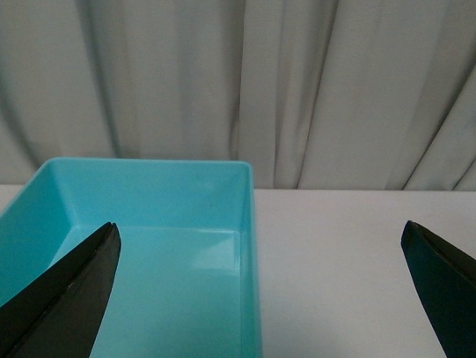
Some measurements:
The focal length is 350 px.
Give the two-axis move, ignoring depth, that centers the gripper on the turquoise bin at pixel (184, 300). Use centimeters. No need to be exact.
About 5 cm to the left and 25 cm down.
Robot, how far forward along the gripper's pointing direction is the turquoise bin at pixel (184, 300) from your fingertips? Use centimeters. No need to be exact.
Estimated 17 cm.
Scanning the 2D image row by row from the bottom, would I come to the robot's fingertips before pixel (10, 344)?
No.
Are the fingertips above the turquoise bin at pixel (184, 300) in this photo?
Yes.
